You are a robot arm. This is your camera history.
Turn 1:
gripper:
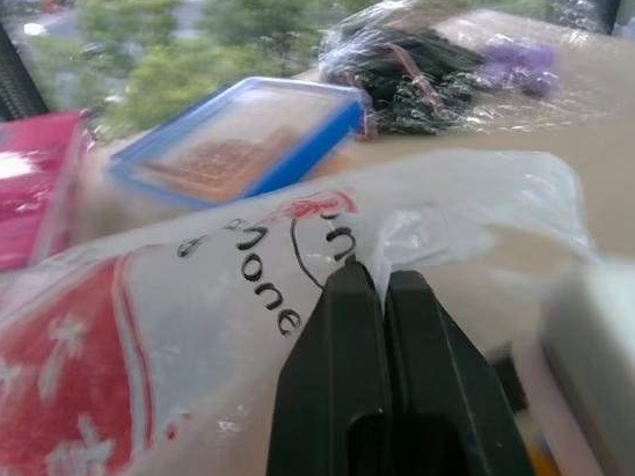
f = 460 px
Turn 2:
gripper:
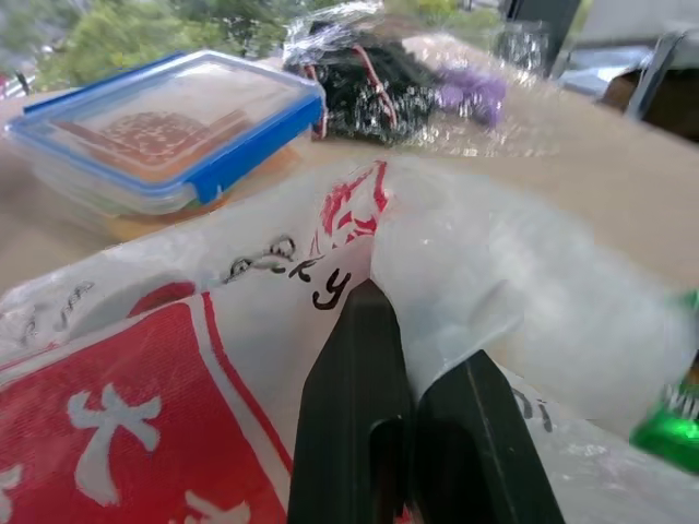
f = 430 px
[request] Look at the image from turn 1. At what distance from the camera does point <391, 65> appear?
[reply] 404 mm
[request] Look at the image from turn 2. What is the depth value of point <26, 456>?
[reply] 98 mm
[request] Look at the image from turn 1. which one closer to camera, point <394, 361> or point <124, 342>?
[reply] Point <394, 361>
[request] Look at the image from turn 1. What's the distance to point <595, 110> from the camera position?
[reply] 397 mm
